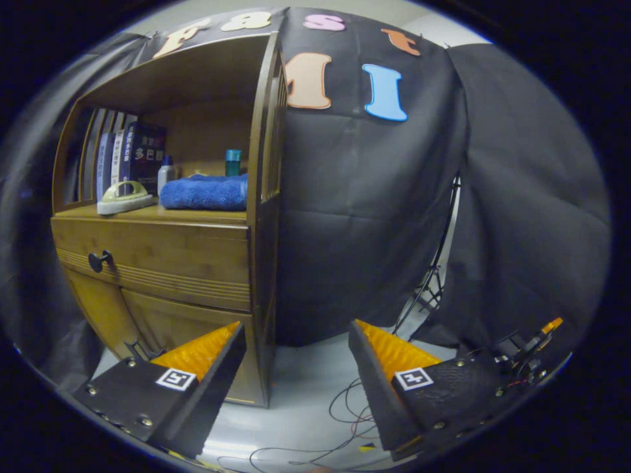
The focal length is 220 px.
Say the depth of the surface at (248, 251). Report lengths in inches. 10.6 inches
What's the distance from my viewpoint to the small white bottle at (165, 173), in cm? 47.6 centimetres
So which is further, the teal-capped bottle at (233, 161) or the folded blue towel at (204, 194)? the teal-capped bottle
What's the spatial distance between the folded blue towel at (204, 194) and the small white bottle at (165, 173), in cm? 33.9 centimetres
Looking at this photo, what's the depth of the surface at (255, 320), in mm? 304 millimetres
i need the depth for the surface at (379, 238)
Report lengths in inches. 30.3 inches
